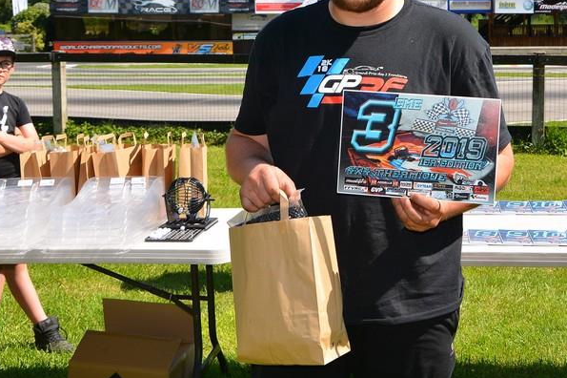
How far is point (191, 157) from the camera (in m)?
4.309
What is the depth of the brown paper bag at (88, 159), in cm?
425.8
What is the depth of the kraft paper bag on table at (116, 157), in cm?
420.7
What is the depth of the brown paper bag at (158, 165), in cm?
435.9
